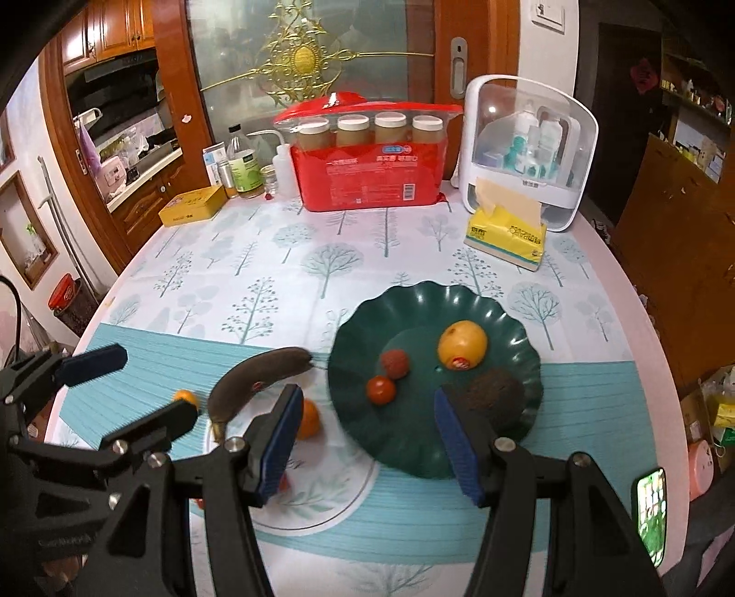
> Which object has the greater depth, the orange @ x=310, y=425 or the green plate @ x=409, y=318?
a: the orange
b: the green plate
b
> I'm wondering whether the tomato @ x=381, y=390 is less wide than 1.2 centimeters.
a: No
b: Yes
a
